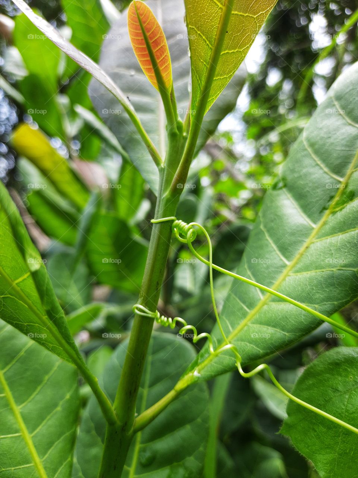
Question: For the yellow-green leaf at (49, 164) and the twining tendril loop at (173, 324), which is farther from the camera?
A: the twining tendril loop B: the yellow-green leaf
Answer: B

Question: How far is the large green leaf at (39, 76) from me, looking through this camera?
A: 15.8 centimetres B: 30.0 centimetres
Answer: B

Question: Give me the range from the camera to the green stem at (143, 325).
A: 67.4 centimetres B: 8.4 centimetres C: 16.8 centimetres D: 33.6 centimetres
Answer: C

